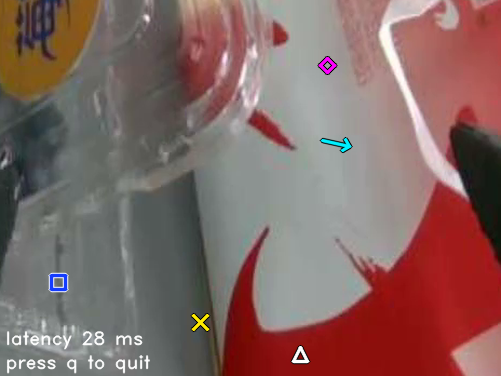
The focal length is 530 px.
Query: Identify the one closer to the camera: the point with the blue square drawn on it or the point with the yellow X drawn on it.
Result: the point with the blue square drawn on it
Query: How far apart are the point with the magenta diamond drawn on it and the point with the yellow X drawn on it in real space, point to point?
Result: about 6.6 inches
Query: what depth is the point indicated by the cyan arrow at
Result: about 14.7 inches
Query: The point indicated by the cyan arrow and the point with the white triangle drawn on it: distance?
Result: about 4.3 inches
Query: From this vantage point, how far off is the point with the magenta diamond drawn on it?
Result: about 15.5 inches
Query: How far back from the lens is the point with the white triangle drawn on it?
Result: about 14.2 inches
